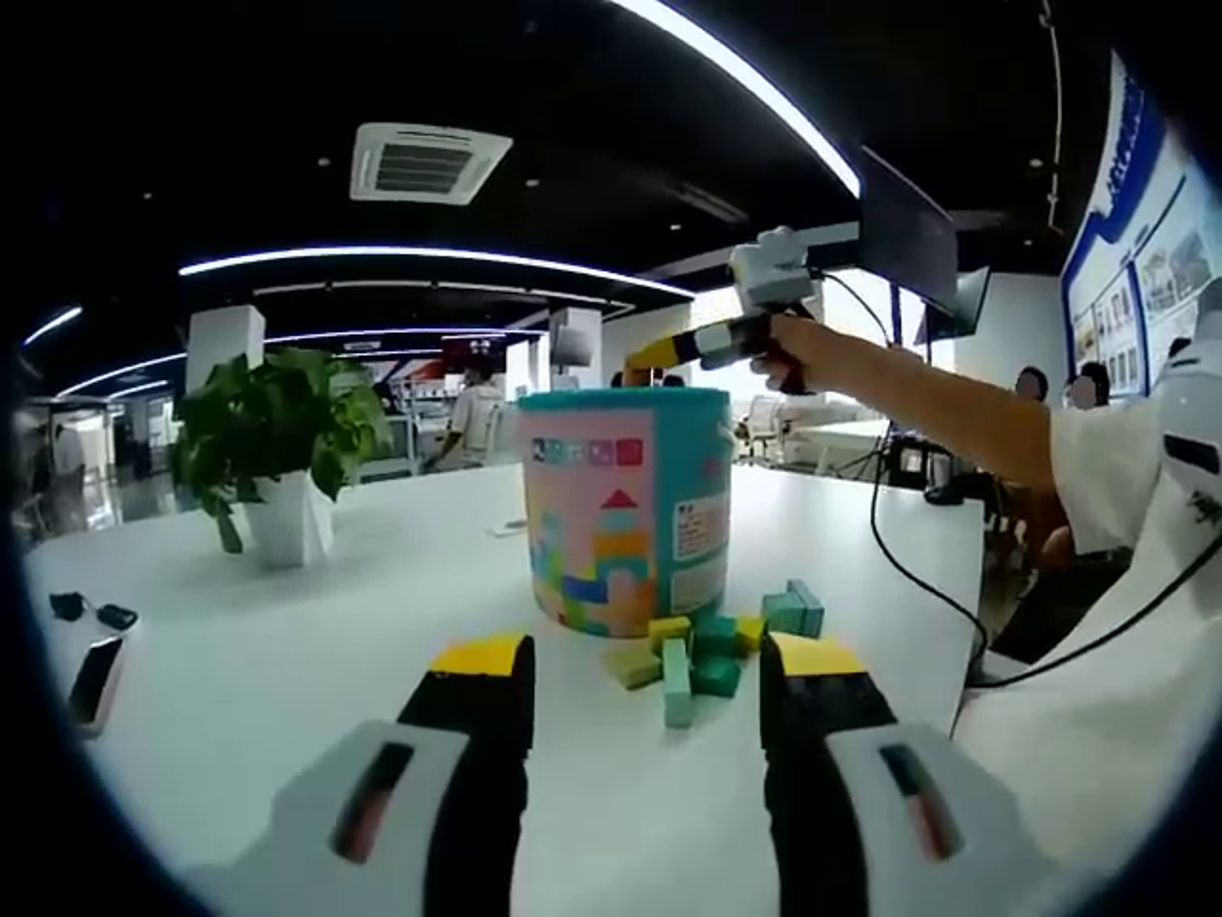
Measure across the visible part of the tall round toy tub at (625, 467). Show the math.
Actual size: about 17.2 cm
Edges: (528, 517), (728, 506)
Size in pixels = sqrt((728 - 528)^2 + (517 - 506)^2) = 200 px
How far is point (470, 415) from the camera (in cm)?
281.0
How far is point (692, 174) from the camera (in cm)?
281.1
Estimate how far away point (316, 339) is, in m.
4.893
